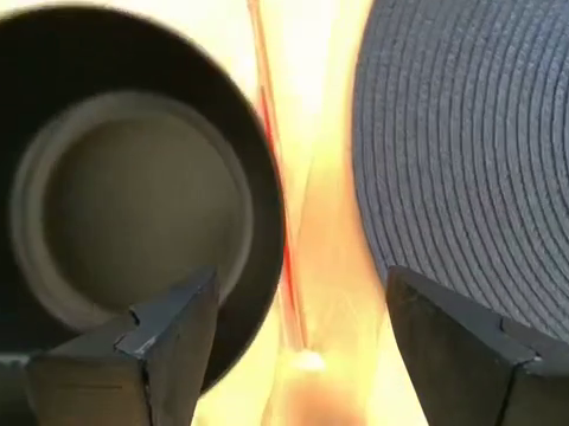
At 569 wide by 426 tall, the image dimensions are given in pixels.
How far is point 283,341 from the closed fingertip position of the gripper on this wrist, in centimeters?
9.0

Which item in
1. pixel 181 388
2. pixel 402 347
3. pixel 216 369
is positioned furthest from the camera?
pixel 216 369

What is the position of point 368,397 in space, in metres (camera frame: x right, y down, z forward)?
(0.041, 0.090, 0.187)

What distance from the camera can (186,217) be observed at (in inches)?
7.51

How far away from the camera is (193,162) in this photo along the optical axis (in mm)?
191

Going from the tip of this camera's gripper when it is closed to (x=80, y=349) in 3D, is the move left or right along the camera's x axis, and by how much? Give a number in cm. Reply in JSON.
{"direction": "left", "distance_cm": 3.7}

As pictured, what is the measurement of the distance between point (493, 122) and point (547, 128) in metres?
0.025

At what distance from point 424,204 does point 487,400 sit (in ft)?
0.426

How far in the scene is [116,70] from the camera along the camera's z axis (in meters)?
0.177

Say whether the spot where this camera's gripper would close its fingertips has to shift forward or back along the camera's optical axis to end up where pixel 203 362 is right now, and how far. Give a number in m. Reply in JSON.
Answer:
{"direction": "back", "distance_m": 0.022}

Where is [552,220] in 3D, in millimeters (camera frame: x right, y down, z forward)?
(126, 4, 184)

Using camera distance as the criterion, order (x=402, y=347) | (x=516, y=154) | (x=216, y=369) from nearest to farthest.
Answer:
1. (x=402, y=347)
2. (x=216, y=369)
3. (x=516, y=154)

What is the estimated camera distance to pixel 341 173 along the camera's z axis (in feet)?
0.616

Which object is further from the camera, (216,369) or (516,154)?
(516,154)

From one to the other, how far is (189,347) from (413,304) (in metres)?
0.051

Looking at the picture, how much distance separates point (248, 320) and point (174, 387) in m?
0.095

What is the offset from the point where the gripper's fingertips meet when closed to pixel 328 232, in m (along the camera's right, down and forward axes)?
(0.016, -0.011, 0.078)

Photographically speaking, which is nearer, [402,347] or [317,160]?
[402,347]

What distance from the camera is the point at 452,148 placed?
185mm

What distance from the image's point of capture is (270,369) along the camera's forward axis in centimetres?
18.9

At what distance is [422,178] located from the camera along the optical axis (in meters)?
0.185

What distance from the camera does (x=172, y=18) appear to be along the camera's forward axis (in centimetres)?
19.1

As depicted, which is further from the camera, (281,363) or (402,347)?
(281,363)

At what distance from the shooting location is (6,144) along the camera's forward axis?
18.2 cm

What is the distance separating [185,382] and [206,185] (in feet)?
0.413

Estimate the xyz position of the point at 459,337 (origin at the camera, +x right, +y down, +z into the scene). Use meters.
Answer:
(0.032, 0.023, 0.072)

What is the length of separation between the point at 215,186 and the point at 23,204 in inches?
4.03
